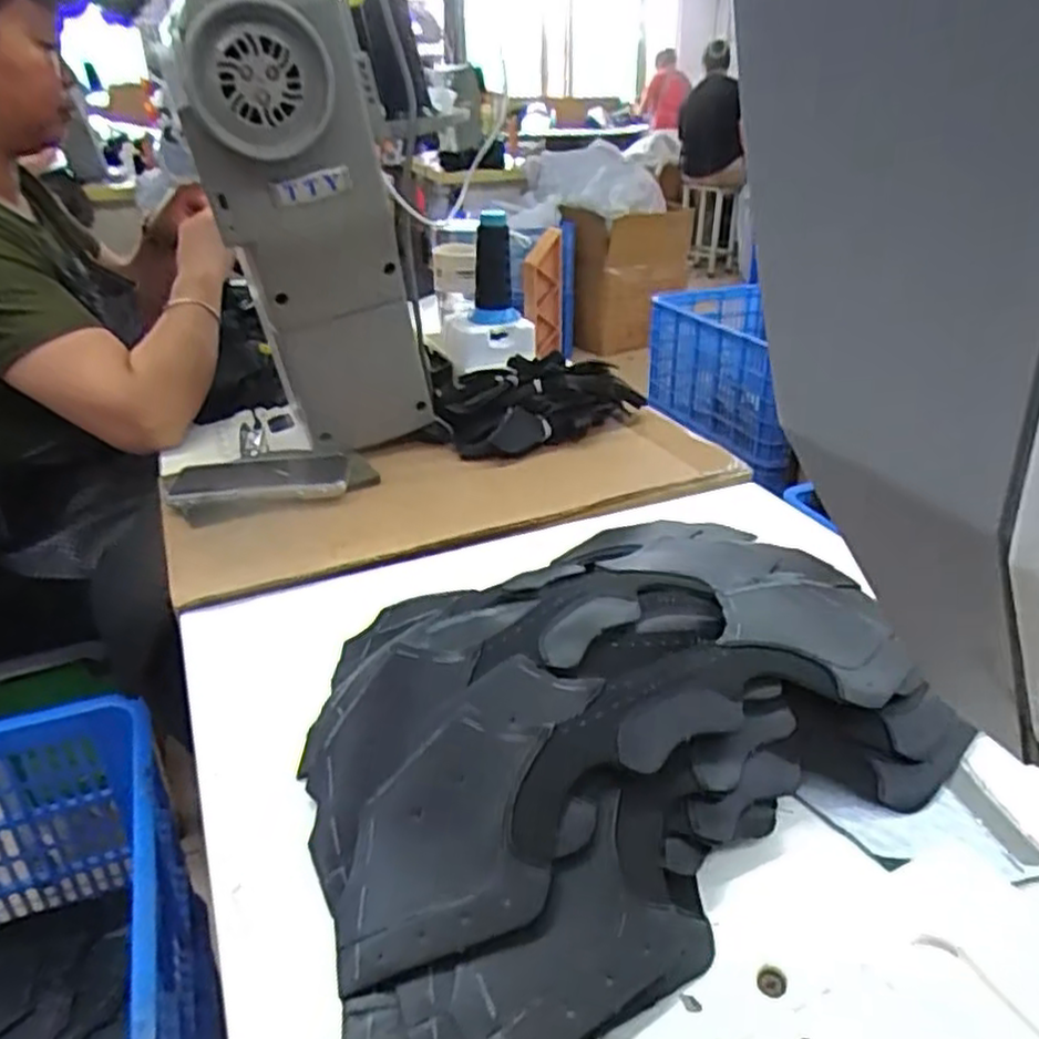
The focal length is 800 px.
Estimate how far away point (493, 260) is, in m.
0.904
